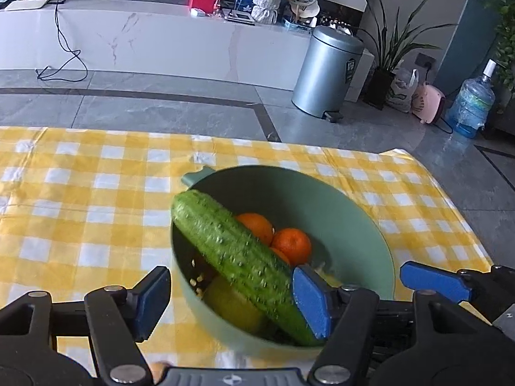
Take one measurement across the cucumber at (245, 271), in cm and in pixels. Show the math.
Actual span: about 3.6 cm
Endpoints: (232, 286), (268, 247)
Span in the image = sqrt((268 - 232)^2 + (286 - 247)^2) = 53 px
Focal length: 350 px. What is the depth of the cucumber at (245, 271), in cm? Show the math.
Distance = focal length * actual span / span in the image = 350 * 3.6 / 53 = 23.8 cm
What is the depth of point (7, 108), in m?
1.16
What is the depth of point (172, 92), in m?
1.48
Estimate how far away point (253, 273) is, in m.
0.23
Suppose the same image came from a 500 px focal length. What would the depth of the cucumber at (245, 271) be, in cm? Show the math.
Distance = focal length * actual span / span in the image = 500 * 3.6 / 53 = 34.0 cm
